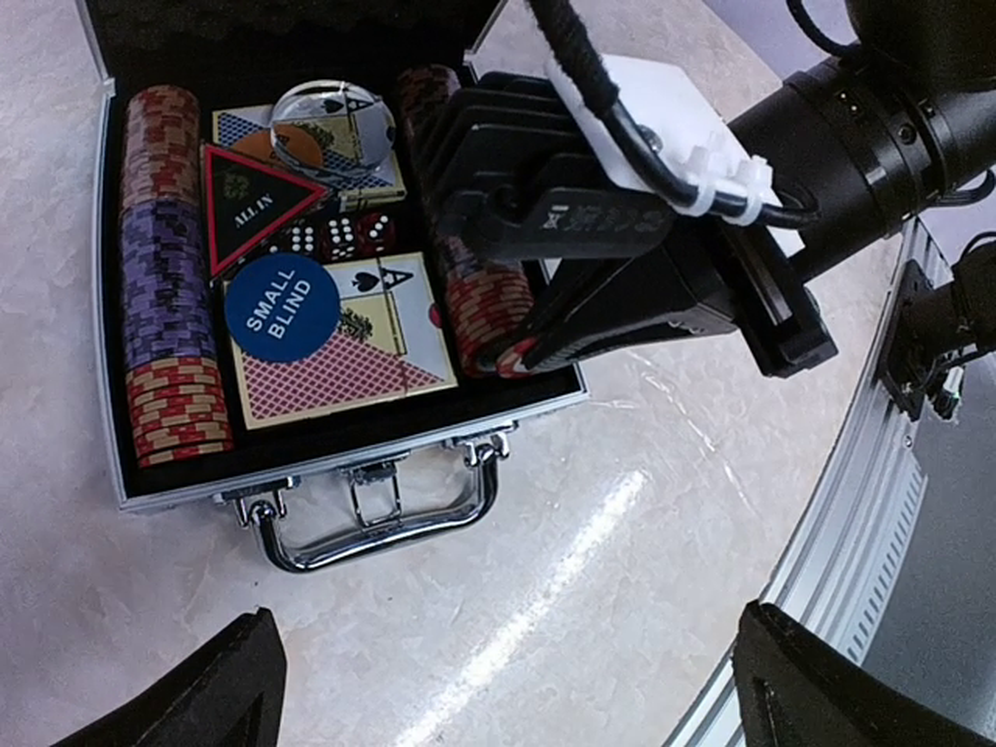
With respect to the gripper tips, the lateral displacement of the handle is 2.1 inches to the left.
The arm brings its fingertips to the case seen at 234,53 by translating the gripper 5.2 inches to the left, 5.3 inches up and 8.1 inches forward.
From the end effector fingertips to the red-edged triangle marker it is 7.9 inches.
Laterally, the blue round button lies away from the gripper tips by 3.5 inches to the left.
